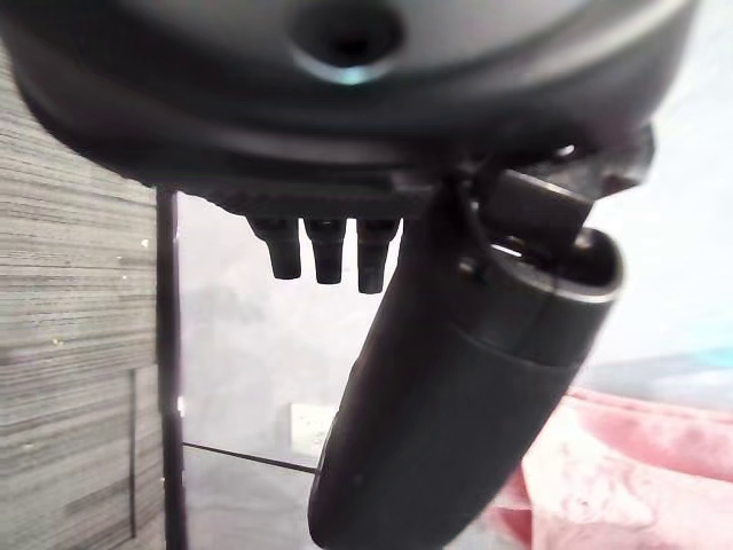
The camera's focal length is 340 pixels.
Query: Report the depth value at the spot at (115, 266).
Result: 70.9 centimetres.
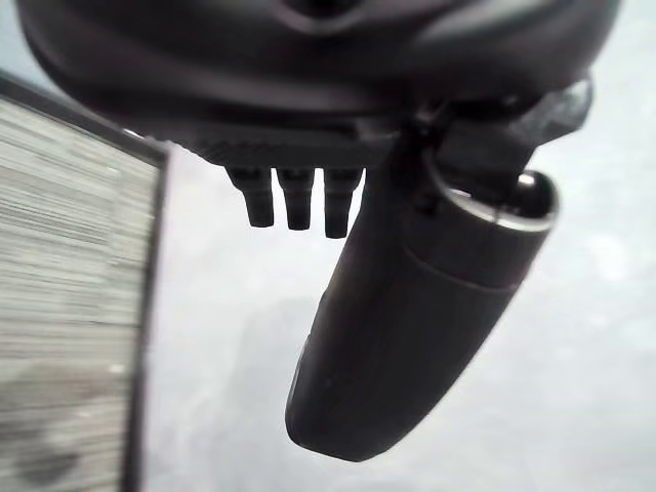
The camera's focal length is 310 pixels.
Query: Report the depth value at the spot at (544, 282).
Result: 23.0 centimetres.
